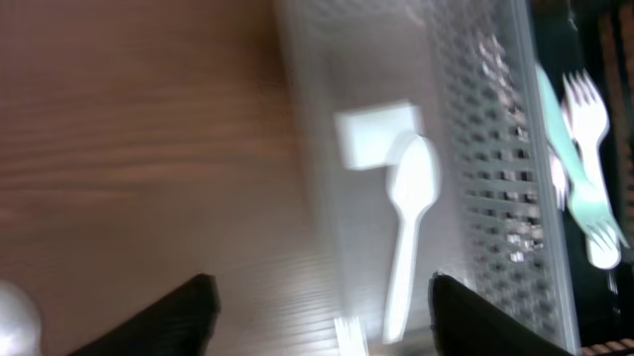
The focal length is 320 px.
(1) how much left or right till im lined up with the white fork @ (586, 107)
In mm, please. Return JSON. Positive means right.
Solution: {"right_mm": 214}
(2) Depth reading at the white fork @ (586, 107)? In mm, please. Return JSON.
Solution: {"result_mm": 254}
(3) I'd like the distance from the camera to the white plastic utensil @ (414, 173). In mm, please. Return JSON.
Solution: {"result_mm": 263}
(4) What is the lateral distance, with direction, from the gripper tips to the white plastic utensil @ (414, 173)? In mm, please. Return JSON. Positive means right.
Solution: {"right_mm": 78}
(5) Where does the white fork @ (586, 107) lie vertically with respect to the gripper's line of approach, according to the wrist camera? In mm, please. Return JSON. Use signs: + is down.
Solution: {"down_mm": -12}
